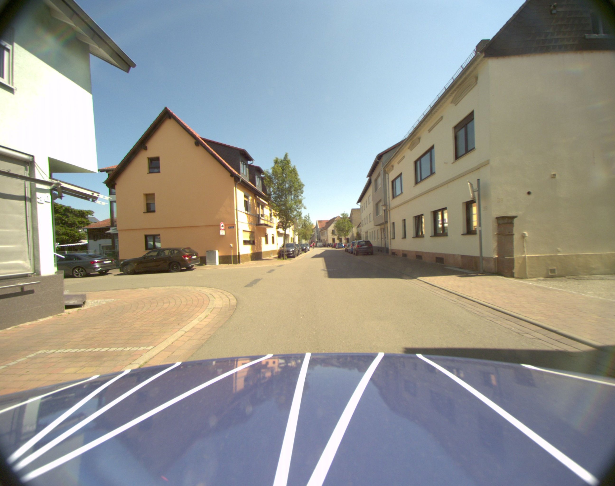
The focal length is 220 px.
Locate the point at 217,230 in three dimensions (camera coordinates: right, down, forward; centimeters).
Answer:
(-678, -110, 1609)

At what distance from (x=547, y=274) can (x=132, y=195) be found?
2320 cm

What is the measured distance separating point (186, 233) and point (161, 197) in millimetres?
3322

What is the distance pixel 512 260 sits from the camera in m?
7.63

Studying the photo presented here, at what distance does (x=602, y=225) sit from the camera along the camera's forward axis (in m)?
7.80

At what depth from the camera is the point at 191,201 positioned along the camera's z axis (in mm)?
16100

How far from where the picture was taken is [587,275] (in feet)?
19.8

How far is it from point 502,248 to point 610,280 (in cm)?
257

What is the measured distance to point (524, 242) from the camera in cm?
793

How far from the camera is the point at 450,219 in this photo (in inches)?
420

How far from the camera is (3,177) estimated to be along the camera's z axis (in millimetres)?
4190

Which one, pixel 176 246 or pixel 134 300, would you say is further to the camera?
pixel 176 246

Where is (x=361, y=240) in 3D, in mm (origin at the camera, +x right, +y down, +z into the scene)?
(5361, -481, 21857)

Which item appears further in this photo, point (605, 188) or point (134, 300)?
point (605, 188)

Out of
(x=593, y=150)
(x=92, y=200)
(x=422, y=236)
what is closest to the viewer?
(x=92, y=200)

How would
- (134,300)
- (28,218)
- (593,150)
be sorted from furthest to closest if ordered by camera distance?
(593,150)
(134,300)
(28,218)

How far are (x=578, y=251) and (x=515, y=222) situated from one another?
2398mm

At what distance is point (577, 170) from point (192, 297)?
14043 mm

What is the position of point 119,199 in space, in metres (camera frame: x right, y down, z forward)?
(-14.46, -3.53, 16.55)

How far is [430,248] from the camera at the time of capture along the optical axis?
506 inches

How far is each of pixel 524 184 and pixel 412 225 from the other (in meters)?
7.32

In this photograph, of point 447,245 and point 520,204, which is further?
point 447,245

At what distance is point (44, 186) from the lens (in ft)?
15.9
